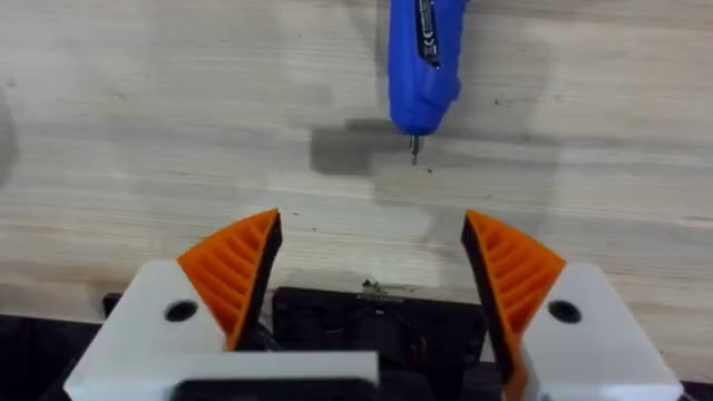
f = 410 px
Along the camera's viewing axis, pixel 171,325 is 10.9cm out.
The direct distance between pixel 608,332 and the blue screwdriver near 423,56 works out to 18.8cm.
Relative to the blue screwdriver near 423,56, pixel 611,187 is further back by 7.4cm.
